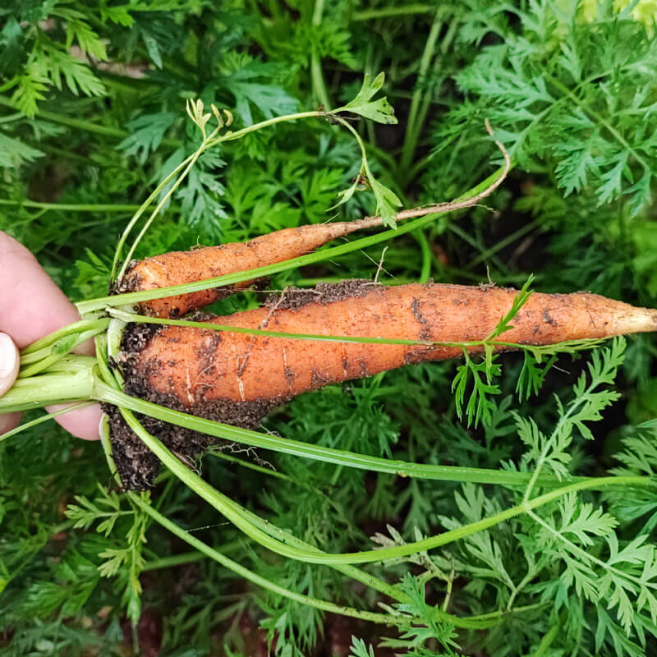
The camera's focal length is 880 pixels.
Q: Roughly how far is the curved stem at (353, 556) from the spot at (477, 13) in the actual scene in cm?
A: 17.4 cm.
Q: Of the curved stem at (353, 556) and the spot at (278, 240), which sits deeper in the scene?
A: The spot at (278, 240).
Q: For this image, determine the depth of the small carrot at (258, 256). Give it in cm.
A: 25.7 cm.
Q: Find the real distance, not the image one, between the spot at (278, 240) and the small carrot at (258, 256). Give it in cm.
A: 0.8 cm.
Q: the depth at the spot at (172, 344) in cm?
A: 25.1 cm.
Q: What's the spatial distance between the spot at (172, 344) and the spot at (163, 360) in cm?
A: 0.5 cm.
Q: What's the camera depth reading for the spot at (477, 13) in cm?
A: 28.0 cm.
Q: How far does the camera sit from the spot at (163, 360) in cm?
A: 25.0 cm.
